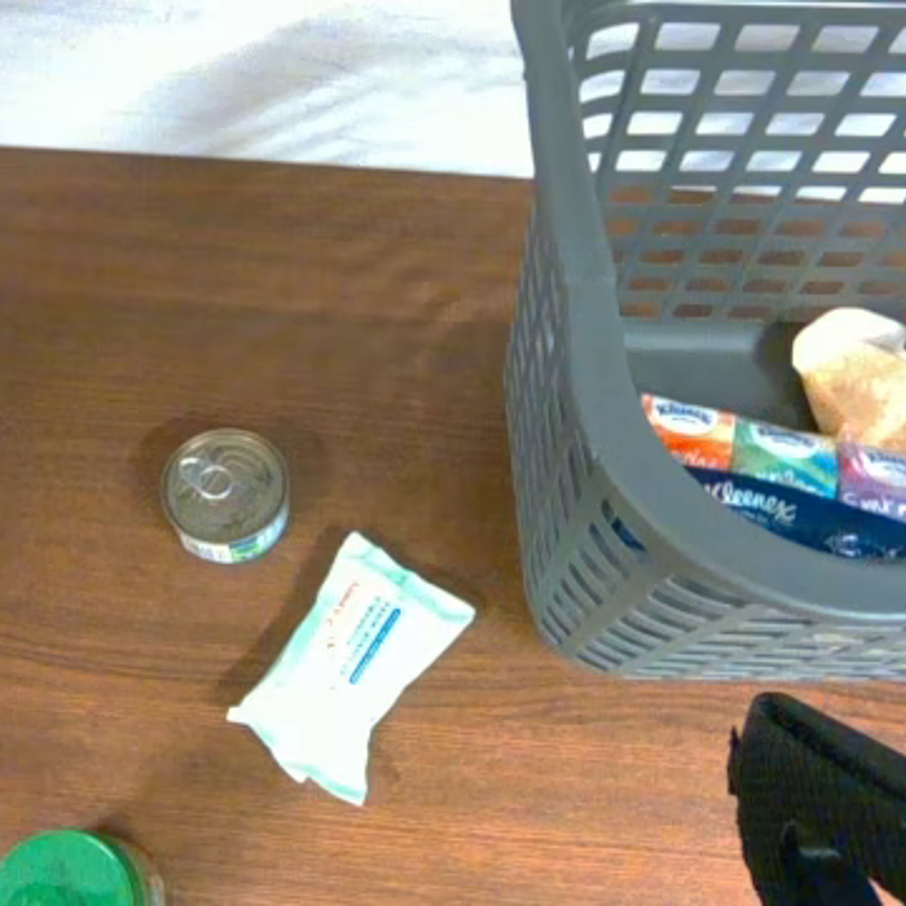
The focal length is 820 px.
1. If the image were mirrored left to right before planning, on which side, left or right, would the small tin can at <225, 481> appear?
right
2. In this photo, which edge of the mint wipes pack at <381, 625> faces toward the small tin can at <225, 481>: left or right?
left
